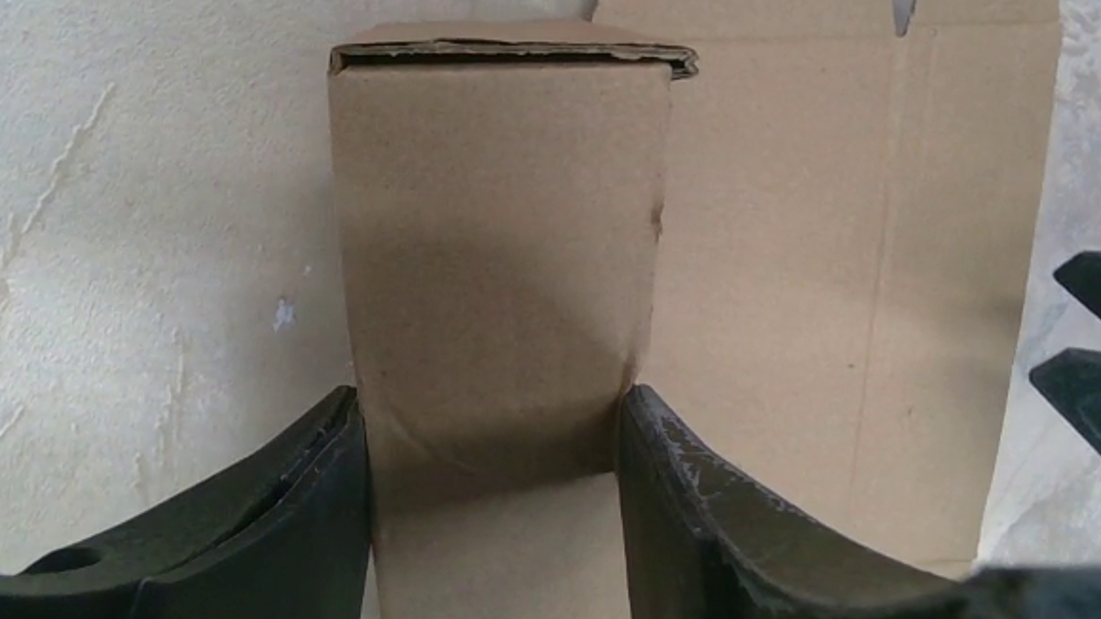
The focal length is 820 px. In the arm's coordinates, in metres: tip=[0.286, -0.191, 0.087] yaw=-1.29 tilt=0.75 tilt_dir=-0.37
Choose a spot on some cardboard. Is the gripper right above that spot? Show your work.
Cardboard: pixel (811, 276)
Going straight down, the gripper lands at: (499, 403)
Gap right in the picture ≈ 0.146 m
Gap up in the picture ≈ -0.010 m (as if seen from straight overhead; perspective puts the point's pixel above the landing spot)
Picture right, in the arm's axes = (cos(yaw), sin(yaw)) = (cos(-1.29), sin(-1.29)) = (0.277, -0.961)
Picture up, in the arm's axes = (-sin(yaw), cos(yaw)) = (0.961, 0.277)
Move = gap right × picture right + gap up × picture up = 0.146 × (0.277, -0.961) + (-0.010) × (0.961, 0.277) = (0.031, -0.143) m
New position = tip + move = (0.286, -0.191) + (0.031, -0.143) = (0.317, -0.334) m
Length of the move = √(0.031² + (-0.143)²) = 0.146 m
Lined up (within 0.02 m)? 0.146 ≥ 0.02, so no
